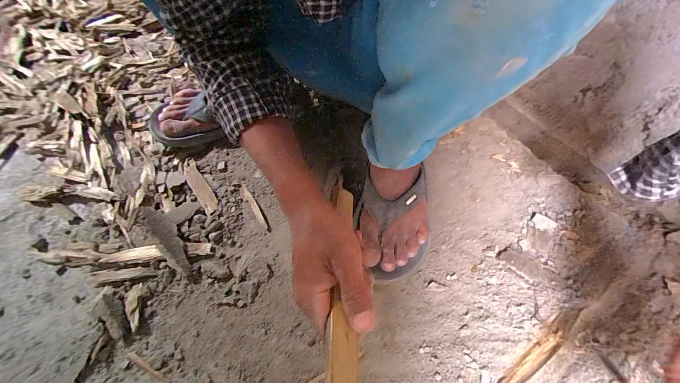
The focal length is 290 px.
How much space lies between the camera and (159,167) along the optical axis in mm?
499

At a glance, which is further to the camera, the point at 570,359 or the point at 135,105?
the point at 135,105

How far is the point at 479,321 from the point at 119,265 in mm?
516

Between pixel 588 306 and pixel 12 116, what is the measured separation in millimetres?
1055

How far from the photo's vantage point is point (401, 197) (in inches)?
16.25

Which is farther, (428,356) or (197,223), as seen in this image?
(197,223)

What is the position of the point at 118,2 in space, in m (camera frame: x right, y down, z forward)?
(-0.576, -0.490, 0.750)

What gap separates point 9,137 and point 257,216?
54.5 cm

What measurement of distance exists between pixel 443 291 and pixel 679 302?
0.288 metres

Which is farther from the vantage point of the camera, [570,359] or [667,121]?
[667,121]

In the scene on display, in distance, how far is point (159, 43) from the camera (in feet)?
2.190

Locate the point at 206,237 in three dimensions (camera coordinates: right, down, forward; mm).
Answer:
(-204, 70, 443)

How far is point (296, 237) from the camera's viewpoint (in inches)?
10.02

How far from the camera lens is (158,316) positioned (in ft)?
1.297

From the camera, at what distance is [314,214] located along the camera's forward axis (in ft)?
0.855

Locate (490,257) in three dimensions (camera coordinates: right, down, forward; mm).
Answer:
(224, 97, 428)

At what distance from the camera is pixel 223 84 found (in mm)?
302

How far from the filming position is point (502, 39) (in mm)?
142

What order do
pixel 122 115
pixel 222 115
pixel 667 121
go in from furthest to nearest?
pixel 122 115 > pixel 667 121 > pixel 222 115

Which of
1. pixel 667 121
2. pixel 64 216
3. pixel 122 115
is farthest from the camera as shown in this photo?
pixel 122 115

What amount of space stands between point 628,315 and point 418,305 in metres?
0.265

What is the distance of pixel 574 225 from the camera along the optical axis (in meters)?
0.452

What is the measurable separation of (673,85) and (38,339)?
0.924 m
